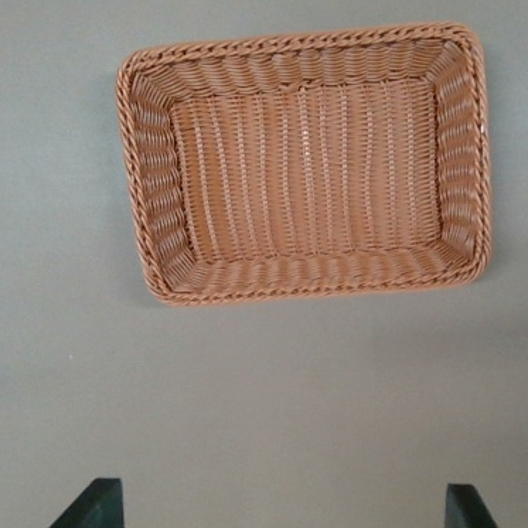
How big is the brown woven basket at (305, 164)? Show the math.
Real span ≈ 34.5 cm
Edge pixels: (130, 180), (487, 150)
Apparent span = √((487 - 130)² + (180 - 150)²) = 358 px
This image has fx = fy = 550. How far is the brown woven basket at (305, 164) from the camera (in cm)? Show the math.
Depth = focal length × real span / apparent span = 550 × 34.5 / 358 = 53.0 cm
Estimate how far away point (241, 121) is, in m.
0.576
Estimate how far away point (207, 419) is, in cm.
64.2
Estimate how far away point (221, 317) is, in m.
0.618
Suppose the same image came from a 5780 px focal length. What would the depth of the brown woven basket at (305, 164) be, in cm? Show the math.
Depth = focal length × real span / apparent span = 5780 × 34.5 / 358 = 557.0 cm
